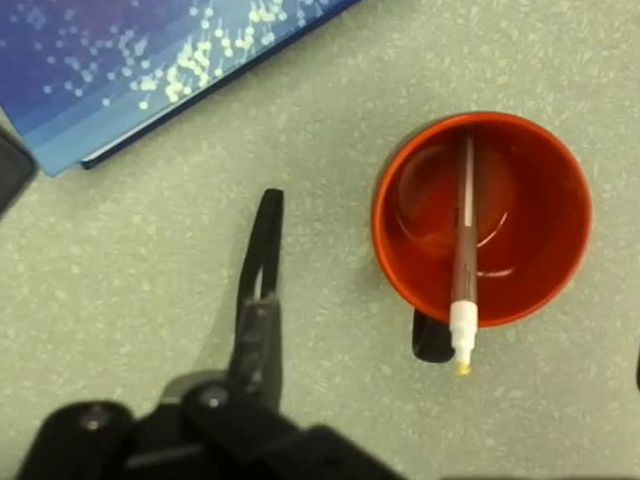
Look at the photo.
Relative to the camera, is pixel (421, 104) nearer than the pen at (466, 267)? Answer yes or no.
no
